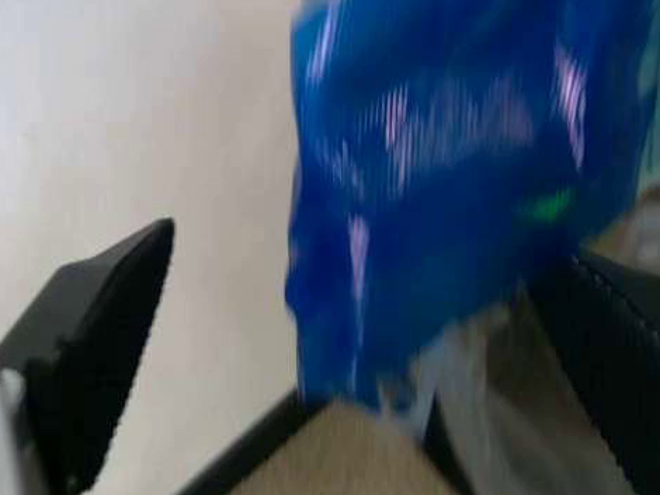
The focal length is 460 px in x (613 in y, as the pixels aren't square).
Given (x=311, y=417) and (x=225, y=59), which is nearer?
(x=225, y=59)

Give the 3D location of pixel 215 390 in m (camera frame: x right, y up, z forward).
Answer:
(-0.144, -0.135, 0.569)

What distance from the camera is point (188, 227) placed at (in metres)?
0.487

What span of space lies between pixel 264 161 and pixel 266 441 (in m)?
0.292

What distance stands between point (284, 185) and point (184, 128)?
0.115 meters

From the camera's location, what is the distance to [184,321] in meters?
0.524

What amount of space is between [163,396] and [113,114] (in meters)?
0.265

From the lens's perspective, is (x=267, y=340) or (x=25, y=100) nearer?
(x=25, y=100)

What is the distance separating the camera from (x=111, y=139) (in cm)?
43.6

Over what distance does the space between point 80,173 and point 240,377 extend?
0.856ft

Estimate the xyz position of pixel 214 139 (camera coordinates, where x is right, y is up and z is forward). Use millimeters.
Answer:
(-119, 83, 463)

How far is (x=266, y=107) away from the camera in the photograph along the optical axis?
465 millimetres

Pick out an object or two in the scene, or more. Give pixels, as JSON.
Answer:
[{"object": "blue handle", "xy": [464, 136]}]

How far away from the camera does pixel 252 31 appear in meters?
0.437

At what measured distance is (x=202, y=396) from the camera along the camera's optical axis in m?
0.568

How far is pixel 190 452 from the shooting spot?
59.2 cm

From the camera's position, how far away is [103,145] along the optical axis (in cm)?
43.6

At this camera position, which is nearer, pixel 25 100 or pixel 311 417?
pixel 25 100
